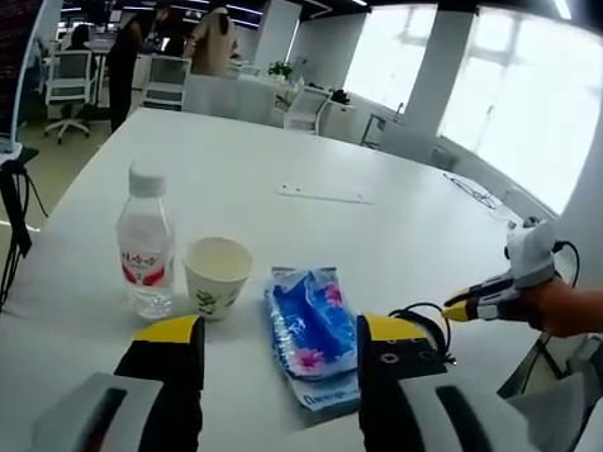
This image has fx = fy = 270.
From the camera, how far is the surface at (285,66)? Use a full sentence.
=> The camera is separated from the surface at (285,66) by 3.23 meters.
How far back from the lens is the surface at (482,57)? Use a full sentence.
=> The surface at (482,57) lies at roughly 2.03 meters from the camera.
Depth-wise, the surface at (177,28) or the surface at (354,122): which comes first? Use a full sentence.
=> Between the surface at (177,28) and the surface at (354,122), the one that comes first in depth is the surface at (177,28).
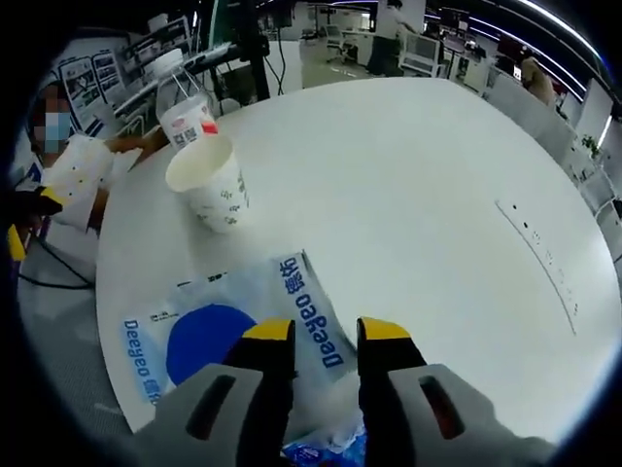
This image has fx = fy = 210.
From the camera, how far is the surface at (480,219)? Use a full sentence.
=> The camera is separated from the surface at (480,219) by 0.20 meters.
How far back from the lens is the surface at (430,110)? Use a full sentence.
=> The surface at (430,110) lies at roughly 0.36 meters from the camera.
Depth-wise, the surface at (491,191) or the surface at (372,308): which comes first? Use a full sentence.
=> Between the surface at (491,191) and the surface at (372,308), the one that comes first in depth is the surface at (372,308).
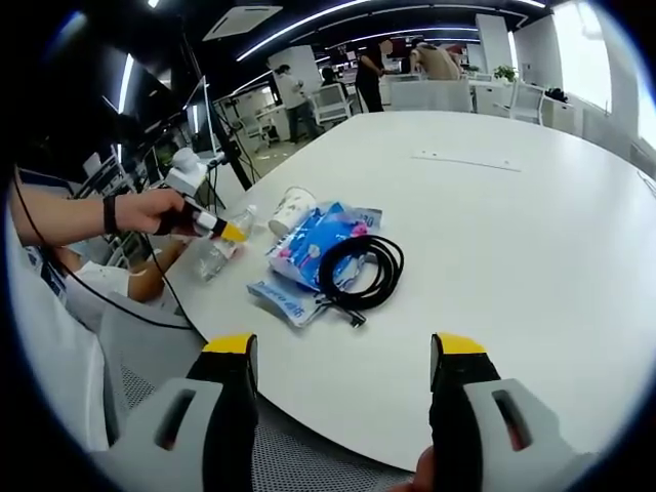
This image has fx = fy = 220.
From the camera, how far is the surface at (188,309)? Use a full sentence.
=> The camera is separated from the surface at (188,309) by 0.32 meters.
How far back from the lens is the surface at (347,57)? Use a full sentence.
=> The surface at (347,57) lies at roughly 2.64 meters from the camera.
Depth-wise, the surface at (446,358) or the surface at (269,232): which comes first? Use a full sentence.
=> Between the surface at (446,358) and the surface at (269,232), the one that comes first in depth is the surface at (446,358).
